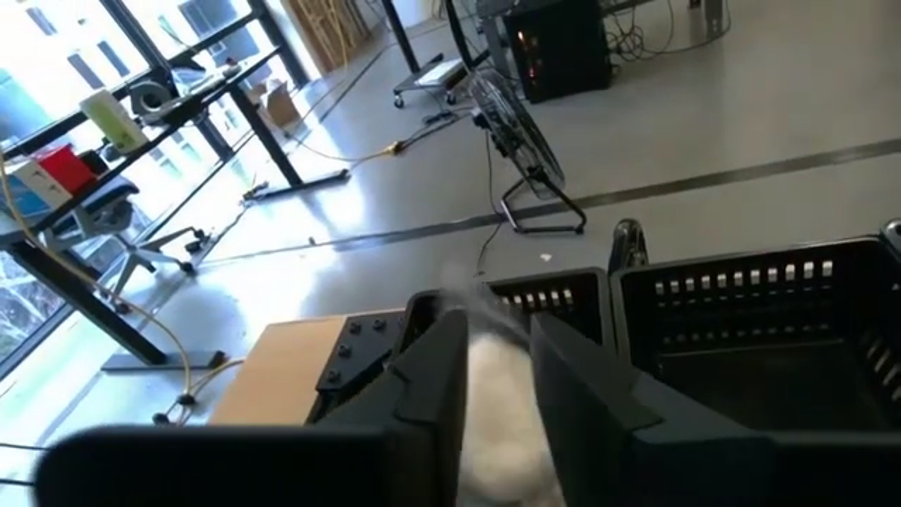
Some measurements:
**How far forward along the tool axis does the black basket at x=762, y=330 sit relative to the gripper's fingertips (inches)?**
4.1 inches

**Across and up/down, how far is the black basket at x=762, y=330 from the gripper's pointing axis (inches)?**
right 5.7 inches, down 2.2 inches

